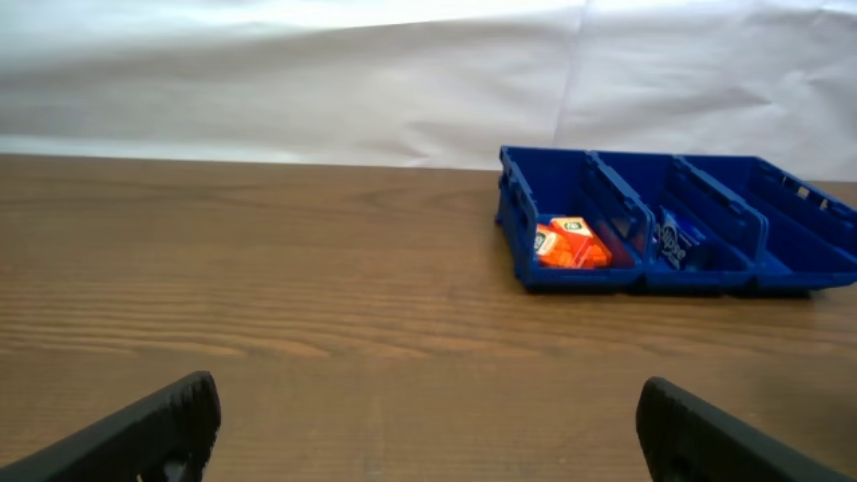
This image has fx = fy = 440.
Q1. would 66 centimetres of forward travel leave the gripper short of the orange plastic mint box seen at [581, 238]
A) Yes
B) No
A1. B

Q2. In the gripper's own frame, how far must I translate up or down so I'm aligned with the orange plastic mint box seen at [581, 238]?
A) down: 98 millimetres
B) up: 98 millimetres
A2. A

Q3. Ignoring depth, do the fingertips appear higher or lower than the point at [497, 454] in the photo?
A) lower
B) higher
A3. B

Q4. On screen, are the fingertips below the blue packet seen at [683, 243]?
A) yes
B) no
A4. A

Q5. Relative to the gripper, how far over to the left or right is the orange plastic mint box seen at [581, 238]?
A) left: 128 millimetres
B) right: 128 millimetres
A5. B

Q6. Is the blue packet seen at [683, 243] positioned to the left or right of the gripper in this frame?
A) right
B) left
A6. A

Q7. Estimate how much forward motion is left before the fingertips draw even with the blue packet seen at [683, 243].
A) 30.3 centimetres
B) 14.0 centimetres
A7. A

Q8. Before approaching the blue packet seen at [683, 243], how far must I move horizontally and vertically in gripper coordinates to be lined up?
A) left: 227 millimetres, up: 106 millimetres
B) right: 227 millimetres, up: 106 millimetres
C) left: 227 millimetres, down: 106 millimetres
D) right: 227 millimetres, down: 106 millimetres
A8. D

